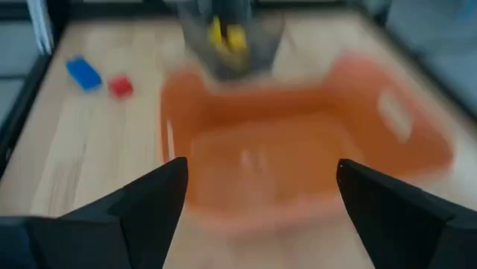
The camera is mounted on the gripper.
left-right and up-down from the gripper's centerline to the blue block at [80, 69] ... Left: 0.28 meters, up: 0.01 meters
left/right shift for the red block at [120, 83] ... Left: 0.21 meters
the blue block at [80, 69] offset from the fingertips along pointing direction ... 0.32 meters
the red block at [120, 83] depth along approach from the jaw tips ... 0.31 meters
distance camera to the orange tub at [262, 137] ... 0.36 meters
